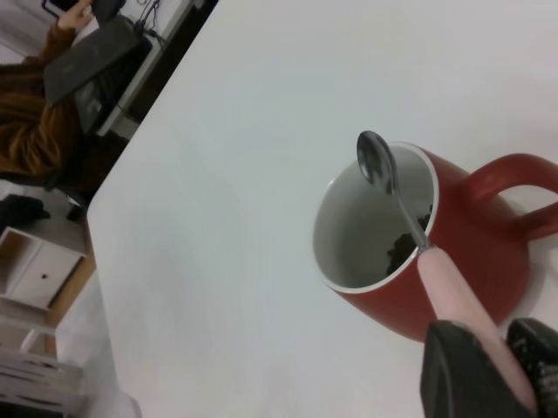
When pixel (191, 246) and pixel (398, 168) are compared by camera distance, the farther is pixel (191, 246).
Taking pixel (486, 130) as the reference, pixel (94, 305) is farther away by 36.4 in.
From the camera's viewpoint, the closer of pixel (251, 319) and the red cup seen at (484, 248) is the red cup seen at (484, 248).
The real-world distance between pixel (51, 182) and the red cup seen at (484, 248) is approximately 64.3 in.
